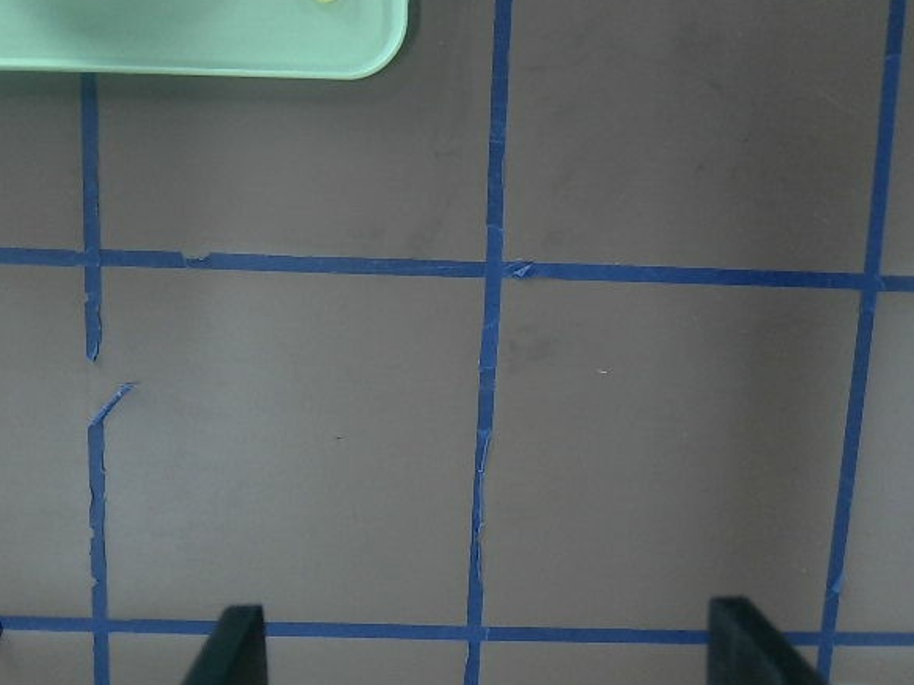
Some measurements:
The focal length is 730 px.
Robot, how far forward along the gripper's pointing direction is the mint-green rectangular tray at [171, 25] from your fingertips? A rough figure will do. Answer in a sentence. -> Along the gripper's pointing direction, the mint-green rectangular tray at [171, 25] lies ahead of the fingertips by 11 in.
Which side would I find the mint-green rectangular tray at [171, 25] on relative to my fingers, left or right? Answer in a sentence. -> In the photo, the mint-green rectangular tray at [171, 25] is found to the left of the gripper.
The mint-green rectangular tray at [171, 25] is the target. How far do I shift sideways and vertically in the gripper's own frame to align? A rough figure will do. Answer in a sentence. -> It's 6 in left and 9 in up in the gripper's frame.
